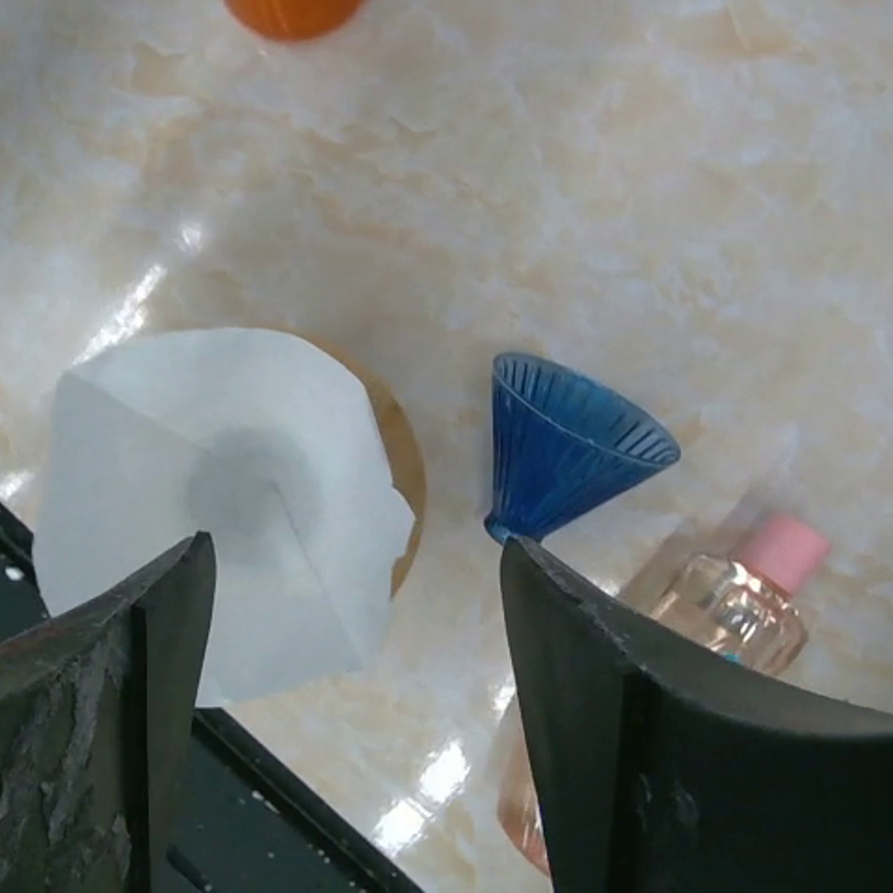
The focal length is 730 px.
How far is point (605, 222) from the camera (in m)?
0.38
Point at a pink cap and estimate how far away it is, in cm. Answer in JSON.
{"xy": [787, 549], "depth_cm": 33.7}
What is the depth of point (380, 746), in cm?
39.3
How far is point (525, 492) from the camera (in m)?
0.34
